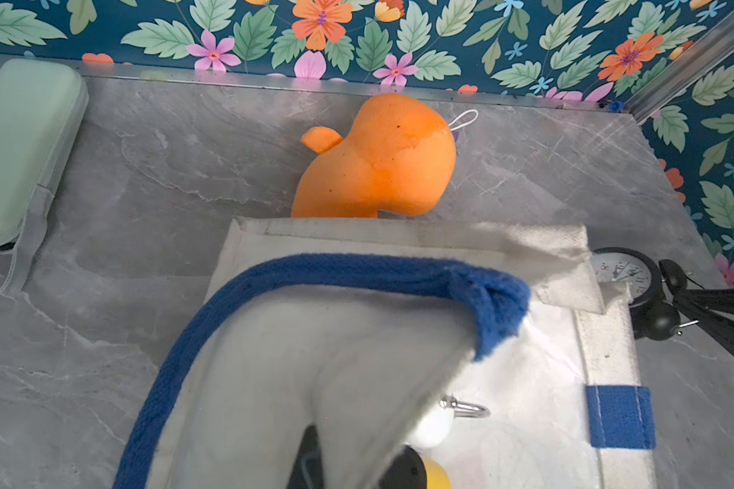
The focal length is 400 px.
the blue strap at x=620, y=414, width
About 4.0 cm
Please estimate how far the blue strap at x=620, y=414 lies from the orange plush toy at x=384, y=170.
About 25.1 cm
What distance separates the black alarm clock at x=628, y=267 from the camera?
About 42.1 cm
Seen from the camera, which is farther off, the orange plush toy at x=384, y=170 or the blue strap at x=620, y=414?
The orange plush toy
